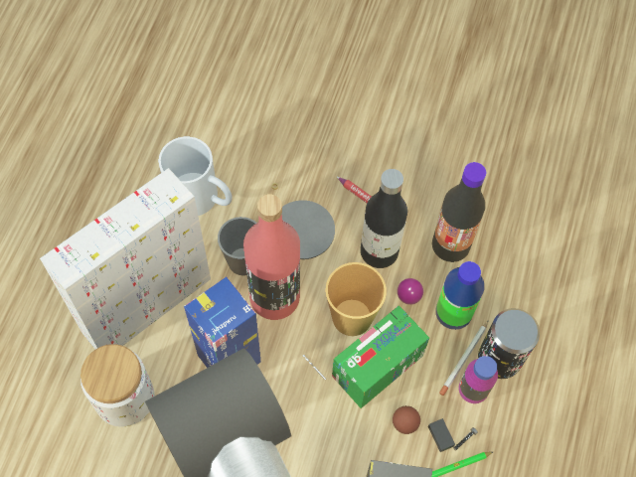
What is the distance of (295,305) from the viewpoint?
1487 millimetres

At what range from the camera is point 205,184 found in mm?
1493

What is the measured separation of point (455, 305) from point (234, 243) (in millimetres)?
350

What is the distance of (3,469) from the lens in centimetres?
139.1

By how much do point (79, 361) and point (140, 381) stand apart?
0.170 m

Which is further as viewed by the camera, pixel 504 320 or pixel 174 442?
pixel 504 320

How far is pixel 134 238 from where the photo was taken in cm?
124.7

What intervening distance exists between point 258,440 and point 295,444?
0.437m

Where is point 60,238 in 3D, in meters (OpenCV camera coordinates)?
(-0.398, -0.001, 1.544)

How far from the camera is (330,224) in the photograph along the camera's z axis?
5.113 ft

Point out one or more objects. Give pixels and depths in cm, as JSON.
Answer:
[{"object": "cup", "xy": [355, 297], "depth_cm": 149.8}, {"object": "mug", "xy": [192, 166], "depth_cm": 157.4}]

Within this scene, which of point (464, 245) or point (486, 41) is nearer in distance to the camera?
point (464, 245)

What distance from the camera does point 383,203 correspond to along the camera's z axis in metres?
1.373

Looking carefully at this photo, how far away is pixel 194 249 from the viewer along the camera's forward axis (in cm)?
139.6

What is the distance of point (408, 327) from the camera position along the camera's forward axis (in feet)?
4.608

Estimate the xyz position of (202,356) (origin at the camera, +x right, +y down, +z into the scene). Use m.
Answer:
(-0.165, 0.168, 1.426)

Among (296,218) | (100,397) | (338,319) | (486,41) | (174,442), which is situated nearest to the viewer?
(174,442)

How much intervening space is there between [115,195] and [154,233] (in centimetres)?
33.1
